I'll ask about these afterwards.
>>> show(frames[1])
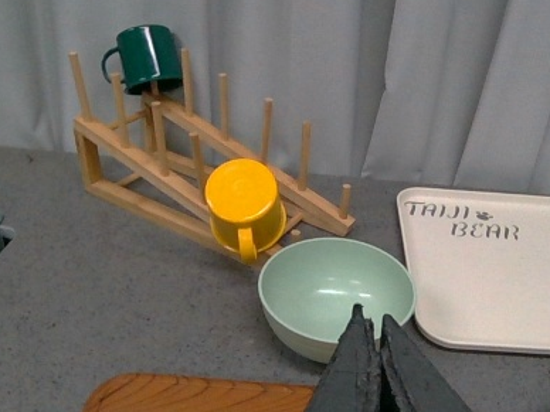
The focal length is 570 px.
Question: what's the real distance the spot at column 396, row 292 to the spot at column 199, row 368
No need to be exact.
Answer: 19 cm

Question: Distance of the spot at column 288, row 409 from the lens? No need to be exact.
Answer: 43 cm

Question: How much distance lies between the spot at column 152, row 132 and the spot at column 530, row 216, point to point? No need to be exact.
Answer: 50 cm

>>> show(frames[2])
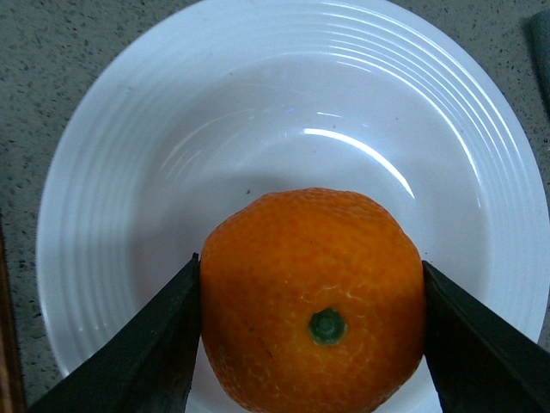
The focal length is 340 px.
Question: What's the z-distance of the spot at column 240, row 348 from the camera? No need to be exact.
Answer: 8 cm

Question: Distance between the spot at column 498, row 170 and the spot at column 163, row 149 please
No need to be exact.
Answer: 15 cm

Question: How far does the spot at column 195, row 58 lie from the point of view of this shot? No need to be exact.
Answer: 14 cm

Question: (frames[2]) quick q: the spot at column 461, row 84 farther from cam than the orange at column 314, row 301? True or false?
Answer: true

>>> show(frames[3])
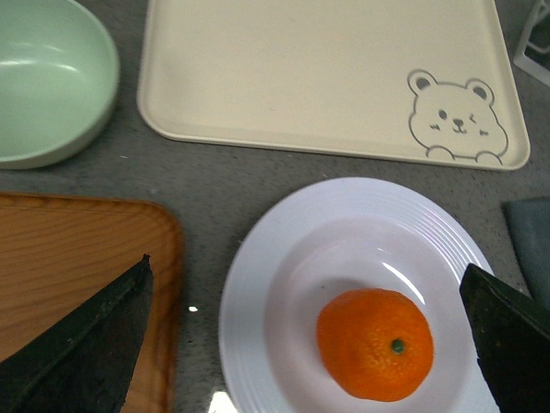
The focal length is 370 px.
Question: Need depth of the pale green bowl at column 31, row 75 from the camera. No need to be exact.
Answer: 29 cm

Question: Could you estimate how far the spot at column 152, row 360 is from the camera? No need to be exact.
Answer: 24 cm

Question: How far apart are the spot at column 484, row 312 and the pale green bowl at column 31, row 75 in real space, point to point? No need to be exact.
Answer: 34 cm

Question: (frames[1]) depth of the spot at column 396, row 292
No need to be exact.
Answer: 50 cm

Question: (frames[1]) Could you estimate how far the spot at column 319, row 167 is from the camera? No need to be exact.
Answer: 77 cm

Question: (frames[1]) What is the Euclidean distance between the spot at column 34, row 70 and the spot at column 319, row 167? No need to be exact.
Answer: 40 cm

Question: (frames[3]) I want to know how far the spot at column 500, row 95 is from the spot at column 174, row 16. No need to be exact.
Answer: 36 cm

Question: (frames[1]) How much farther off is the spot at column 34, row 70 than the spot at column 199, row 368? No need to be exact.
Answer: 30 cm

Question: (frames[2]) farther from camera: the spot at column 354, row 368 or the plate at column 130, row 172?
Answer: the plate at column 130, row 172

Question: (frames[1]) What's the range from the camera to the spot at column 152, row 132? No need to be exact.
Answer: 75 cm

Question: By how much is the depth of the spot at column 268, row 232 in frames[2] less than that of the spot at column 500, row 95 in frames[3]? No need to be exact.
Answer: 33 cm

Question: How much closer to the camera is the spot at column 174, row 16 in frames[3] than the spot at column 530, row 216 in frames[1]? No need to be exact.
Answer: 35 cm

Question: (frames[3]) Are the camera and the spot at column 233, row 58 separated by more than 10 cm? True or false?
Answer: true

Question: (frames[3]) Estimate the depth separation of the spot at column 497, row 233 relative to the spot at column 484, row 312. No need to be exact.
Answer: 26 cm

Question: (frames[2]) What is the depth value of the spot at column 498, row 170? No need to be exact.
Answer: 16 cm

